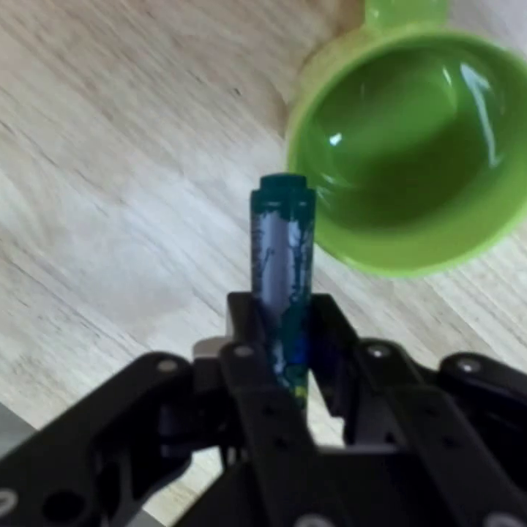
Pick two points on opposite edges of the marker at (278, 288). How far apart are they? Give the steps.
True span ≈ 1.8 cm
Endpoints: (251, 288), (311, 290)
Span in the image = √((311 - 251)² + (290 - 288)²) = 60 px
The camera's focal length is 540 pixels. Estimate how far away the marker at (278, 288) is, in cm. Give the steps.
Distance from the camera = focal length × true span / span in the image = 540 × 1.8 / 60 = 16.2 cm
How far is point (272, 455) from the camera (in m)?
0.09
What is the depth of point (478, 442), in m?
0.09
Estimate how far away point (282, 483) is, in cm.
7.7
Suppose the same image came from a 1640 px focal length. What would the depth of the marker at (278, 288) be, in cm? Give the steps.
Distance from the camera = focal length × true span / span in the image = 1640 × 1.8 / 60 = 49.2 cm
